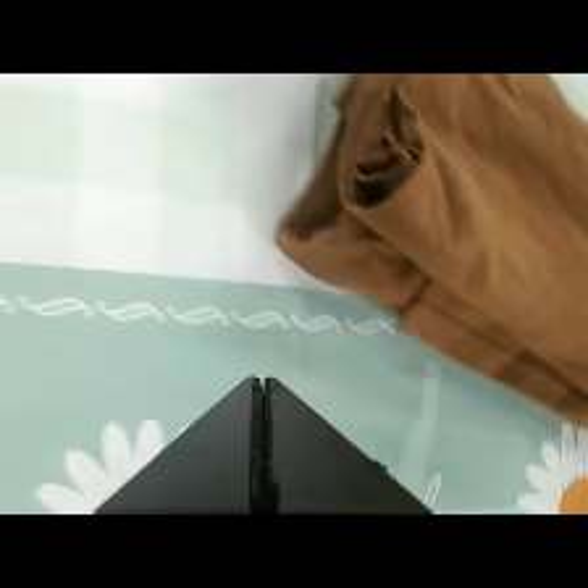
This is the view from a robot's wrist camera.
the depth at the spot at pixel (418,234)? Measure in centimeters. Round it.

33 centimeters

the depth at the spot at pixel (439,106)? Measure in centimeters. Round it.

36 centimeters

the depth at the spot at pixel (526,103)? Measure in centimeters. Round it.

39 centimeters

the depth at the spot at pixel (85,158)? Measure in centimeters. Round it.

30 centimeters

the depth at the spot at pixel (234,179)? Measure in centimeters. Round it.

33 centimeters

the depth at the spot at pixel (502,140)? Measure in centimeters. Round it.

38 centimeters

